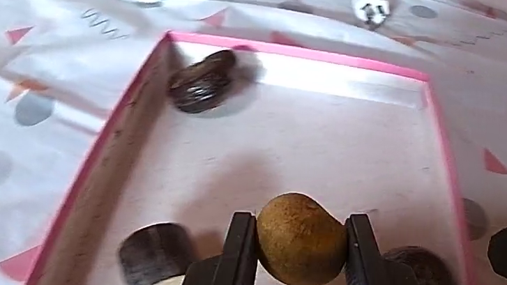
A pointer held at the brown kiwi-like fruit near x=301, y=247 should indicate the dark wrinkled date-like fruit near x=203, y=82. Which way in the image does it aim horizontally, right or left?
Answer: left
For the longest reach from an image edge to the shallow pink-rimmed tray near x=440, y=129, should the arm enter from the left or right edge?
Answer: left
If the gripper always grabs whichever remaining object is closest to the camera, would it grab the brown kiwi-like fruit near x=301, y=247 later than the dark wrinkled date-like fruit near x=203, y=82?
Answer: no
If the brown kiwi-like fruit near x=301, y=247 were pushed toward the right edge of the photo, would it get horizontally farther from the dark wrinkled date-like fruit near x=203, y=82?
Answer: yes
